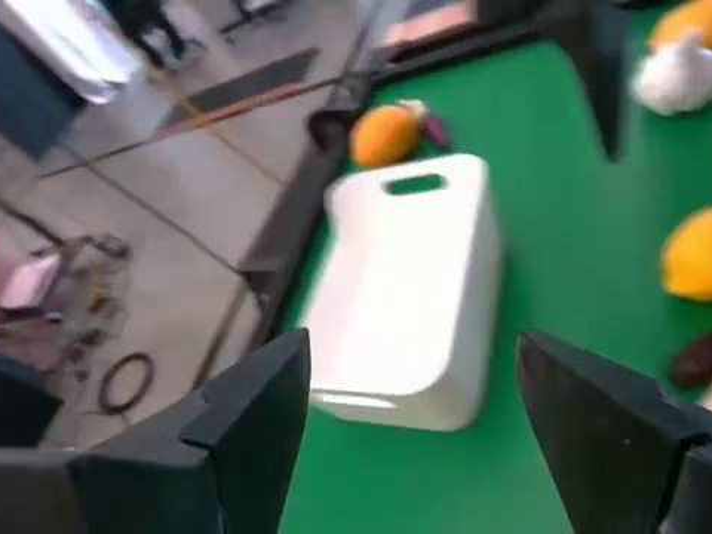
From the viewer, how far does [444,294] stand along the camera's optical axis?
0.391 metres

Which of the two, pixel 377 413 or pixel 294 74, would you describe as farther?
pixel 294 74

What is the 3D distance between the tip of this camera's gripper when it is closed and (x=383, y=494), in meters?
0.251

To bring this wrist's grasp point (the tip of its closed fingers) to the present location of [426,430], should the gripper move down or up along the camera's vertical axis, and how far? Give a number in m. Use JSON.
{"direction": "down", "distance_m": 0.094}

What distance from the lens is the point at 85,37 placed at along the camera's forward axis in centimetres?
440.6

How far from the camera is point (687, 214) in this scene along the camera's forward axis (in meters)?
0.329

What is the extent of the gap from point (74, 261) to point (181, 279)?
3.204ft

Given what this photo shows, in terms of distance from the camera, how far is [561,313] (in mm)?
333

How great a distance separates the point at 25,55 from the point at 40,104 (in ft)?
1.310

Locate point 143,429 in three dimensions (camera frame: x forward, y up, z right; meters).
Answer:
(0.064, -0.021, -0.028)

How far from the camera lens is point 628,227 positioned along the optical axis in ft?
1.138

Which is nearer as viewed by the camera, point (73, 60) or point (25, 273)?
point (25, 273)

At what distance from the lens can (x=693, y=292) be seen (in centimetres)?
27.9

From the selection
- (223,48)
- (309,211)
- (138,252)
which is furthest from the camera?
(223,48)

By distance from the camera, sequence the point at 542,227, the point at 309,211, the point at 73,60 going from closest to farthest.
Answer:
1. the point at 542,227
2. the point at 309,211
3. the point at 73,60

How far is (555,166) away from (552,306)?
144 mm

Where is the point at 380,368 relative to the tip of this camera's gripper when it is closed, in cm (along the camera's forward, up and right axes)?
(26.7, -6.0, 0.5)

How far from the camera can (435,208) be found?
0.400m

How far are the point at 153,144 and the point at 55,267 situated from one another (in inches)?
47.69

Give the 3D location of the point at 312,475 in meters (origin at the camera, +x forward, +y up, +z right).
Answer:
(0.357, -0.155, -0.032)

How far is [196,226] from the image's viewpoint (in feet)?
8.204

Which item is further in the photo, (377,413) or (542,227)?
(542,227)

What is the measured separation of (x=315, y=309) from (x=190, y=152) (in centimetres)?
302.4

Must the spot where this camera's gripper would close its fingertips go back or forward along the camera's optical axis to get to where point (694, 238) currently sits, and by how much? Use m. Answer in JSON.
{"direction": "forward", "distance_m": 0.167}

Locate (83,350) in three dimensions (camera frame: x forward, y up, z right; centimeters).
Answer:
(234.2, -40.3, -130.6)

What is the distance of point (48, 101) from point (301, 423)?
5178mm

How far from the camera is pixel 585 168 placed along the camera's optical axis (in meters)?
0.399
